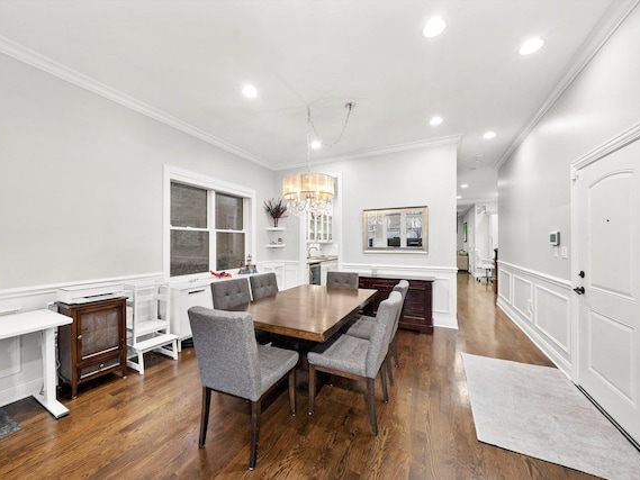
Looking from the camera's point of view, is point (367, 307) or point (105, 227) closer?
point (105, 227)

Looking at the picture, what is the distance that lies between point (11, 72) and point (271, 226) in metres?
3.77

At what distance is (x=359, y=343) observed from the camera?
2273 mm

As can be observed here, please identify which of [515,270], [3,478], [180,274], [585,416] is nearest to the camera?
[3,478]

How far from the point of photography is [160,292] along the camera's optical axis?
320cm

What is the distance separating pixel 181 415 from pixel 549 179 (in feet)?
14.7

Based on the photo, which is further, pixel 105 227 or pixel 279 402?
pixel 105 227

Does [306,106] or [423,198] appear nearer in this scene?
[306,106]

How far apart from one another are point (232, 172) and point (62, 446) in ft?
12.2

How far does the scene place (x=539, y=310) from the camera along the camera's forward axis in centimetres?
347

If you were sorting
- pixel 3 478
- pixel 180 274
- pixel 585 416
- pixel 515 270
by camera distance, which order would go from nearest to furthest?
pixel 3 478 < pixel 585 416 < pixel 180 274 < pixel 515 270

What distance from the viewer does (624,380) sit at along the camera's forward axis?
6.34 ft

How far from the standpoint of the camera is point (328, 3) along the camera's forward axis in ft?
5.90

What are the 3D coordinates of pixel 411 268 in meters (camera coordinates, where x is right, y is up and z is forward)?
(1.49, -0.46, 4.40)

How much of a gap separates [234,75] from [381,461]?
3.32 metres

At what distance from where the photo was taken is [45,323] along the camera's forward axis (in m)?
1.92

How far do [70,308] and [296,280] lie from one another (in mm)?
3489

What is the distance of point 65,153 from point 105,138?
1.33ft

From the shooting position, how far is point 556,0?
6.00 feet

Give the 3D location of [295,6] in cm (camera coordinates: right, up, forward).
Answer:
(-17, 160, 181)

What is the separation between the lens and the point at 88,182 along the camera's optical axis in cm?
259

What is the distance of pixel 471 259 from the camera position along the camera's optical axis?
11087 millimetres

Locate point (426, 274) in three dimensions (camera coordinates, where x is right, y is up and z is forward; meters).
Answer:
(1.71, -0.56, 4.31)
